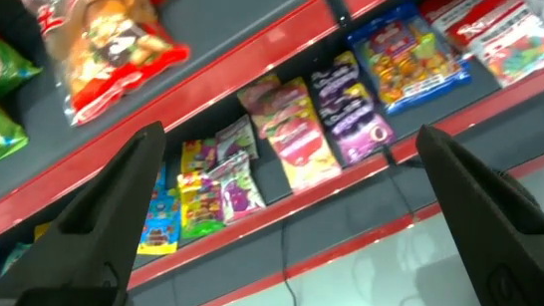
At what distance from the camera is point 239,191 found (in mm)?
738

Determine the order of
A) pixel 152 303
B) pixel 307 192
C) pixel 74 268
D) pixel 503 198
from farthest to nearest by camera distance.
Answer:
pixel 152 303 → pixel 307 192 → pixel 503 198 → pixel 74 268

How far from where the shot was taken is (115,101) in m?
0.394

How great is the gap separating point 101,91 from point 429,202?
2.887 ft

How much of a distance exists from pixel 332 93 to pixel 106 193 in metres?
0.684

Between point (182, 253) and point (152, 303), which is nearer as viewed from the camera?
point (182, 253)

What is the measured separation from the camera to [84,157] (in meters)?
0.402

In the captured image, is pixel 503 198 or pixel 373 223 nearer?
pixel 503 198

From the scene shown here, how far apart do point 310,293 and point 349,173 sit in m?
0.555

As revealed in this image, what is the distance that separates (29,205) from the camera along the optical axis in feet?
1.452

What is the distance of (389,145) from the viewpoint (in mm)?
652

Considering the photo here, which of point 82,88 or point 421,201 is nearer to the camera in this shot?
point 82,88

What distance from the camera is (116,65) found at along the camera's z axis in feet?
1.217

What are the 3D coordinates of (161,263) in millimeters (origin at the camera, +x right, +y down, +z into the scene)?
(-270, 272, 812)

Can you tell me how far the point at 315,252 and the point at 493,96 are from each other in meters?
0.639

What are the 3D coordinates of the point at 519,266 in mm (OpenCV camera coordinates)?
(57, 26, 77)

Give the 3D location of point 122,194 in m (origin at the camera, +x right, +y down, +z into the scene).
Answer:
(-0.042, 0.012, 0.092)

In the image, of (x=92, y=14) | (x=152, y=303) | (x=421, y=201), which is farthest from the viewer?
(x=152, y=303)

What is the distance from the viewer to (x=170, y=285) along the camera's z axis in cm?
116.5

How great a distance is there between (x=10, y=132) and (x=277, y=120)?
48.2cm

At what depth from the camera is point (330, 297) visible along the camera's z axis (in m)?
1.032

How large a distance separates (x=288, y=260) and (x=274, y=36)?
32.93 inches

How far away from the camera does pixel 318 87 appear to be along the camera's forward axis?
0.764 meters
